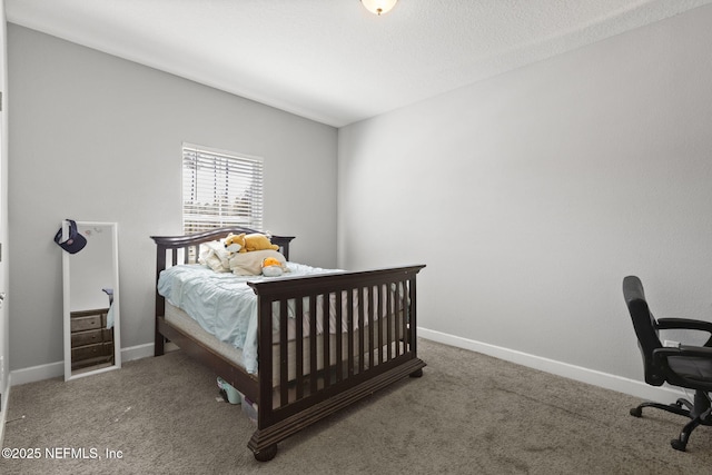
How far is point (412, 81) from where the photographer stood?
3.16 m

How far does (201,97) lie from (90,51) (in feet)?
2.81

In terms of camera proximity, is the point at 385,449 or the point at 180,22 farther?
the point at 180,22

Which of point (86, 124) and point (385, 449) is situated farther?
point (86, 124)

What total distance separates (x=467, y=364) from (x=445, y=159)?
1.94 meters

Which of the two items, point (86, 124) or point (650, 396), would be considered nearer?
point (650, 396)

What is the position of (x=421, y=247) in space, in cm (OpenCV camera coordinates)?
(70, 11, 358)

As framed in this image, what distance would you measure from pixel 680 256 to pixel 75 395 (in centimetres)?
407

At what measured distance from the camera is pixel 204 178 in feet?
10.7

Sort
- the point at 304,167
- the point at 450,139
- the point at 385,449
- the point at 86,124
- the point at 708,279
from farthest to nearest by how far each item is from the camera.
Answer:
the point at 304,167 → the point at 450,139 → the point at 86,124 → the point at 708,279 → the point at 385,449

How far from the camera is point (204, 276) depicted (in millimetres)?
2564

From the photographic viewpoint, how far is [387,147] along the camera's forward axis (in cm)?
392

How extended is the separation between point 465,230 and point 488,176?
21.6 inches

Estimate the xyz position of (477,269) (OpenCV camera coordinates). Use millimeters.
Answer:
(1147, 304, 3123)

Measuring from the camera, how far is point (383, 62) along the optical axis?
282 centimetres

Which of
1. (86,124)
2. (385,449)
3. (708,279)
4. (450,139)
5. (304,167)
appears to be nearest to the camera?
(385,449)

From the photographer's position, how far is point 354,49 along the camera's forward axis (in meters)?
2.62

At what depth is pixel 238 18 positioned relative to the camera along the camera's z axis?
2264 mm

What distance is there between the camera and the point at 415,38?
8.09ft

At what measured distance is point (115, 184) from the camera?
2744mm

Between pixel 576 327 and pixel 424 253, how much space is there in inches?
58.5

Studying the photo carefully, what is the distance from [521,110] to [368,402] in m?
2.64

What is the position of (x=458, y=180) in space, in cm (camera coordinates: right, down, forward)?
(101, -56, 326)
